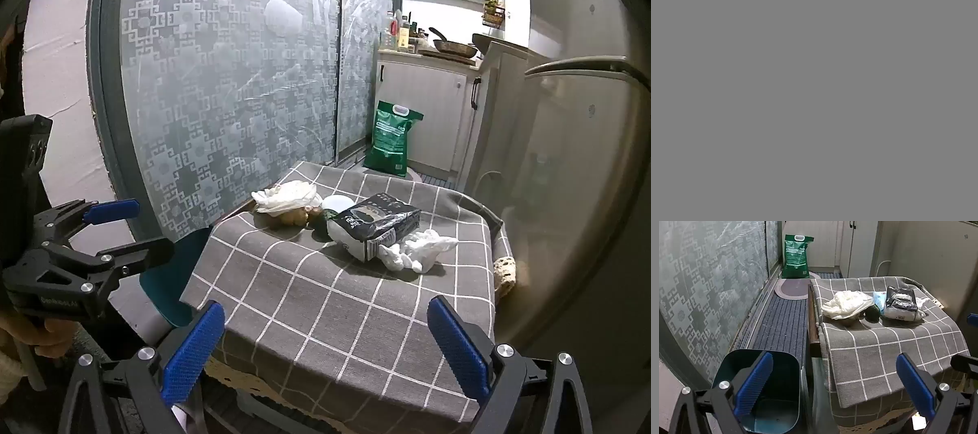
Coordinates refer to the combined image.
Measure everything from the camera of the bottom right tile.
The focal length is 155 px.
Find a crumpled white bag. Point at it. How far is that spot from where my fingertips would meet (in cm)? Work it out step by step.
Where the fingertips would meet: at (832, 349), depth ≈ 13.1 cm
Crumpled white bag: at (847, 302), depth ≈ 23.4 cm
Forward = object depth − fingertip depth = 23.4 − 13.1 = 10.3 cm
Right of the fingertips ≈ 2.2 cm
Down from the fingertips ≈ -4.5 cm
Distance = √(forward² + right² + down²) = √(10.3² + 2.2² + (-4.5)²) = 11.5 cm
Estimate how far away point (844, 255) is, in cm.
131.7
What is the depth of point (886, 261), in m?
0.638
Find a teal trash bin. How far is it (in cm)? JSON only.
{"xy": [770, 390], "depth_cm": 47.5}
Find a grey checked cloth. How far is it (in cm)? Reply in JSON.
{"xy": [885, 348], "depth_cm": 19.3}
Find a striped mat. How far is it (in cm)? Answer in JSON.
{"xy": [781, 323], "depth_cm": 89.2}
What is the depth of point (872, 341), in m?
0.195
